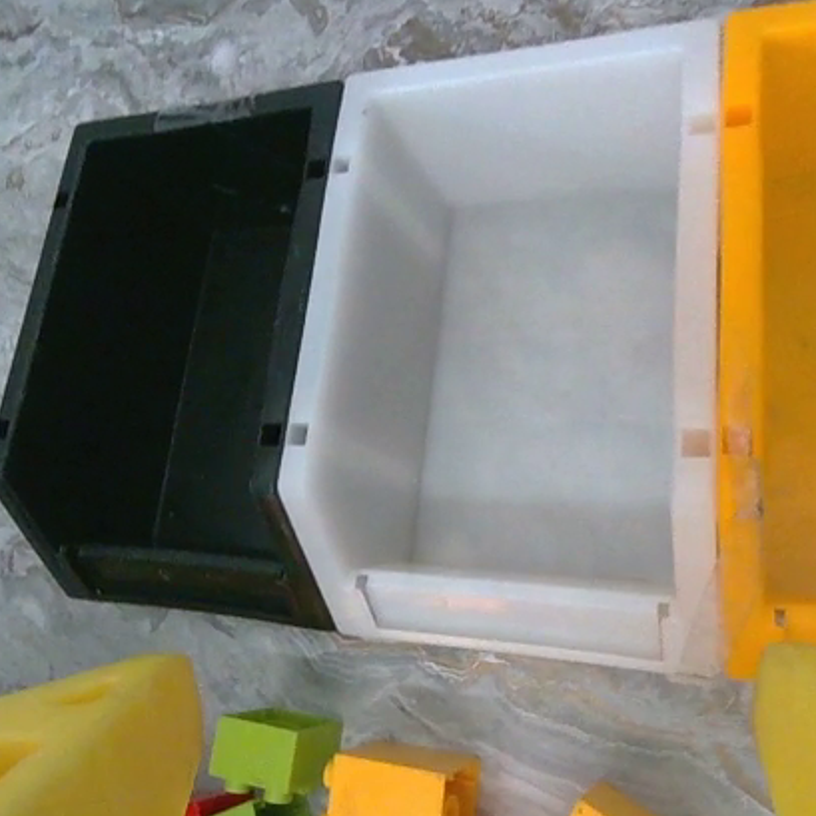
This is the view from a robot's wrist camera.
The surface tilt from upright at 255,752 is 89 degrees.
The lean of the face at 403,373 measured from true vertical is 2 degrees.
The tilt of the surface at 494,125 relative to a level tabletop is 89 degrees.
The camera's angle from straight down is 29 degrees.
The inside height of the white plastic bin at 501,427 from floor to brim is 3.0 inches.
